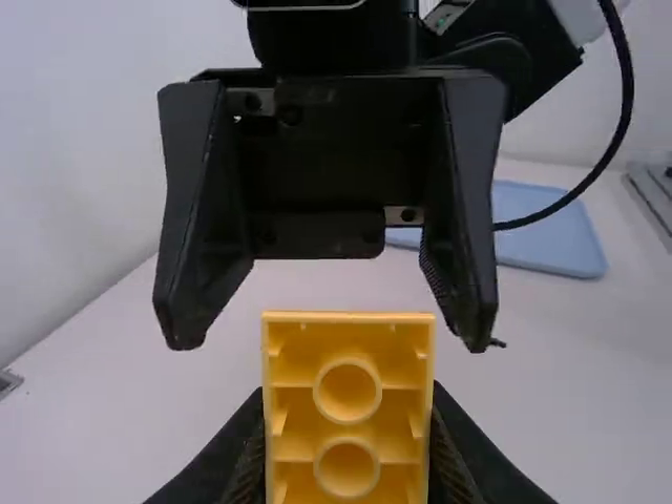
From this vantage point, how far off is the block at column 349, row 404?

80 mm

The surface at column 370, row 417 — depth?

80 mm

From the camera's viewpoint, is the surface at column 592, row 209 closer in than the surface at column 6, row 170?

no

